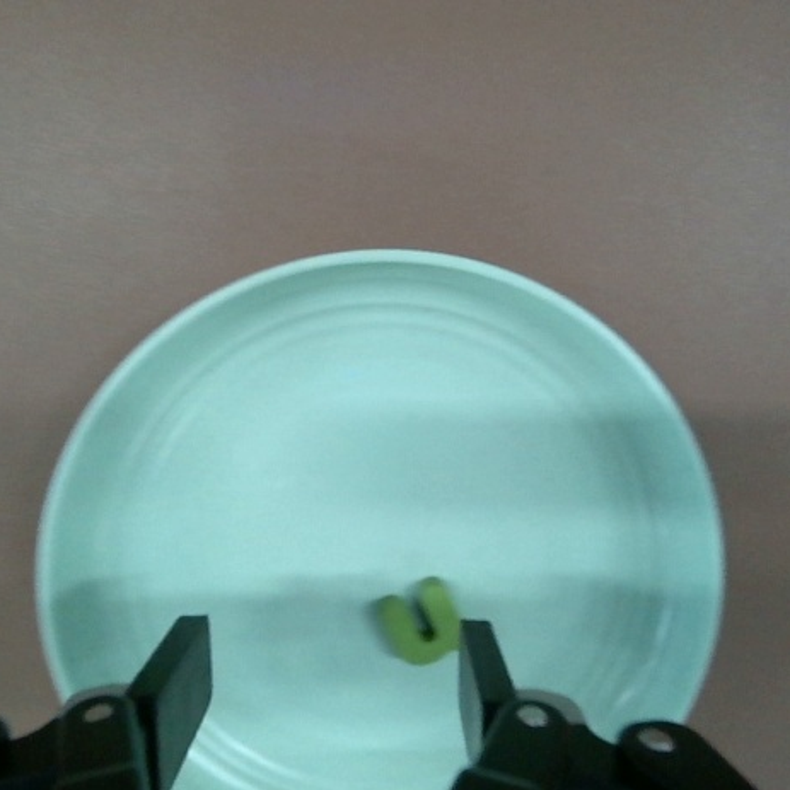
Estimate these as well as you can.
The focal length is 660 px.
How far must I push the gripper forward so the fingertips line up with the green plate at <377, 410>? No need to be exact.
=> The green plate at <377, 410> lies ahead of the gripper tips, along the gripper axis, by 0.04 meters.
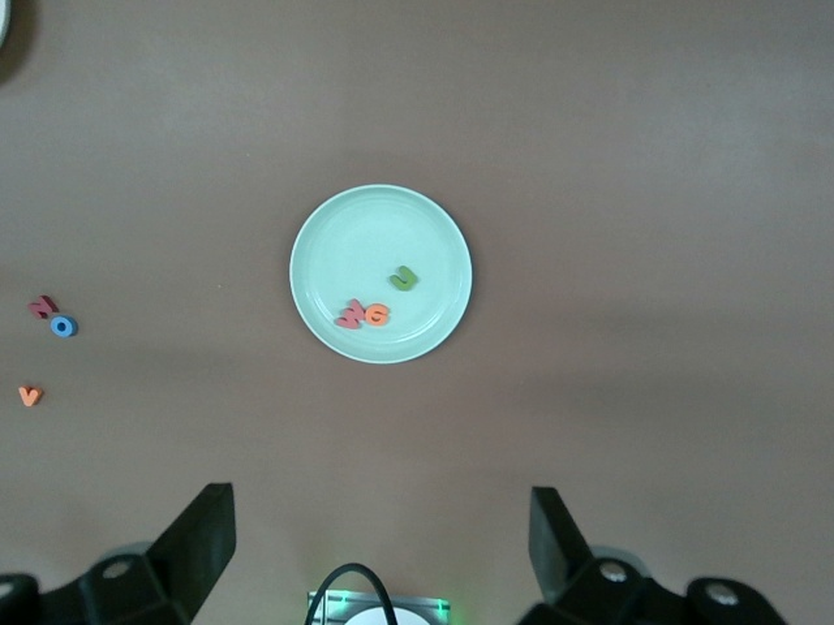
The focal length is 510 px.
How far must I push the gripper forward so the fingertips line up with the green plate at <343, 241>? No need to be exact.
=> The green plate at <343, 241> lies ahead of the gripper tips, along the gripper axis, by 0.41 meters.
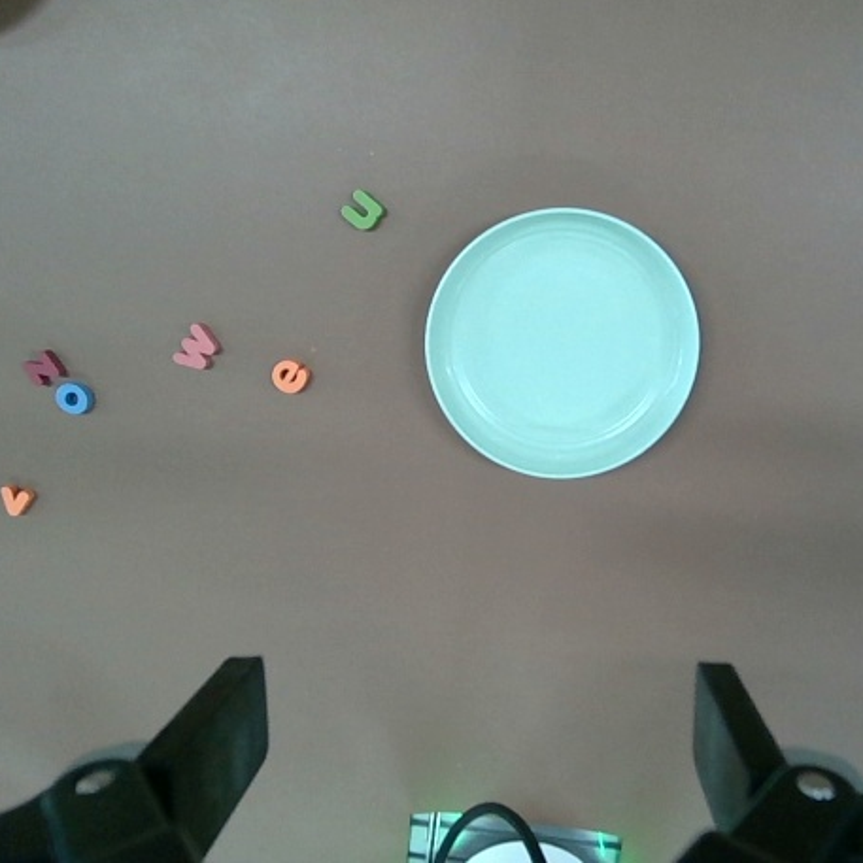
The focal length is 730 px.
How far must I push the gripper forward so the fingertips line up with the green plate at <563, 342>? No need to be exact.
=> The green plate at <563, 342> lies ahead of the gripper tips, along the gripper axis, by 0.39 meters.
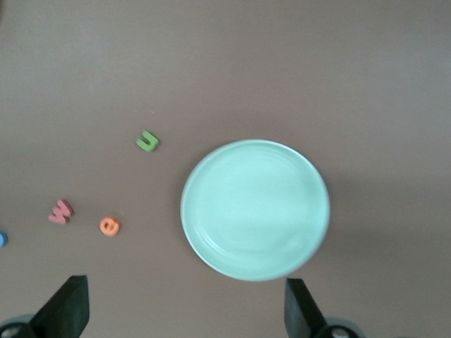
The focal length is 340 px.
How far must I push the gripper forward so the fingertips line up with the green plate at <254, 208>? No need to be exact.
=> The green plate at <254, 208> lies ahead of the gripper tips, along the gripper axis, by 0.31 meters.
